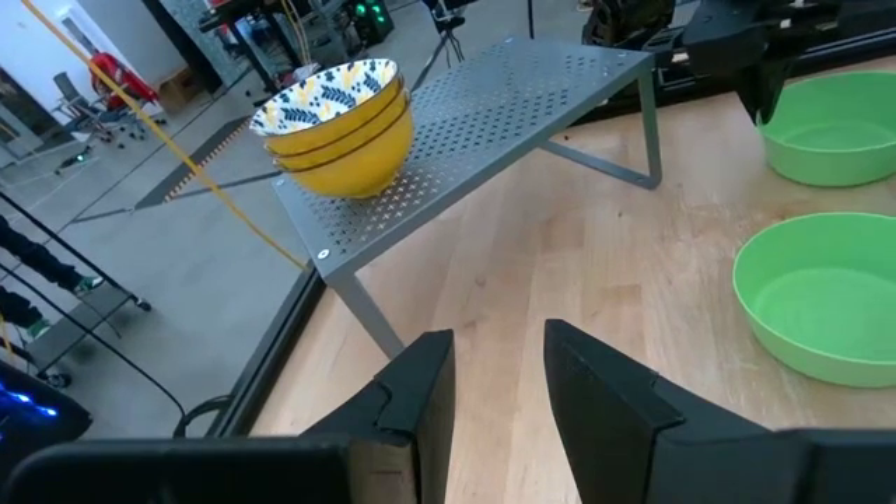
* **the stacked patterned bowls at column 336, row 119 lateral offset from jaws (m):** 0.09 to the left
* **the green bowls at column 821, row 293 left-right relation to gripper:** right
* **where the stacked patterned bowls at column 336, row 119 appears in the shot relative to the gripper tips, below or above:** above
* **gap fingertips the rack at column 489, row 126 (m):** 0.29
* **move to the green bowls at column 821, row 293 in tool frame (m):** 0.24 to the right, then 0.07 down, then 0.18 forward
